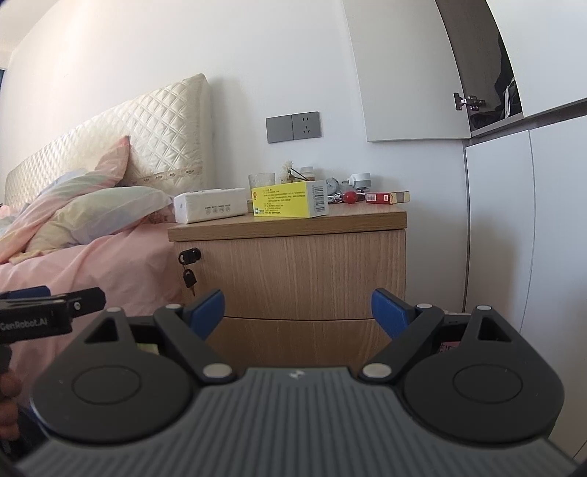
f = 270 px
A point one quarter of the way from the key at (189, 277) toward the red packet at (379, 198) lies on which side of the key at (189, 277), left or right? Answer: Right.
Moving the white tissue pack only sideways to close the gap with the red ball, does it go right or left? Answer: Right.
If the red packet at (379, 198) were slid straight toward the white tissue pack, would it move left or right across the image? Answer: Left.
